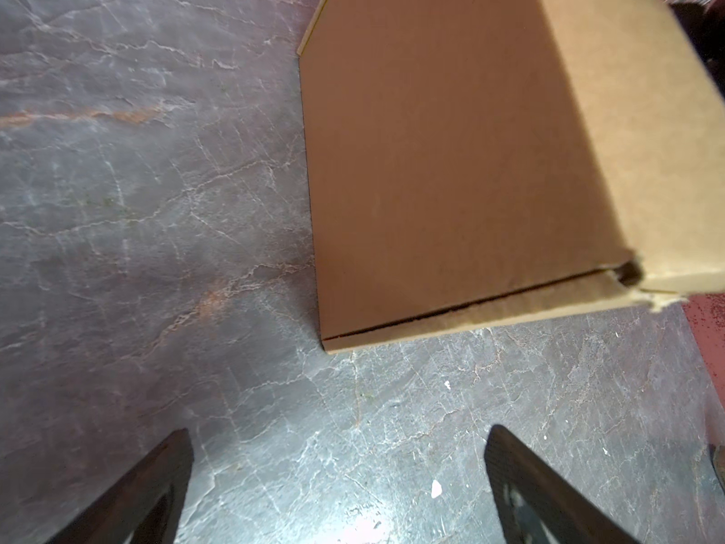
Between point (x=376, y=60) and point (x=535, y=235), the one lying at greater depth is point (x=376, y=60).
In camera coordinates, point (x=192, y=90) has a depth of 6.7 inches.
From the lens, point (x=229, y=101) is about 7.2 inches away.
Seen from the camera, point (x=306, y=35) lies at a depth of 8.3 inches.
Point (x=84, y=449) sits 4.3 inches from the camera.
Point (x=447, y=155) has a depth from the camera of 4.3 inches.
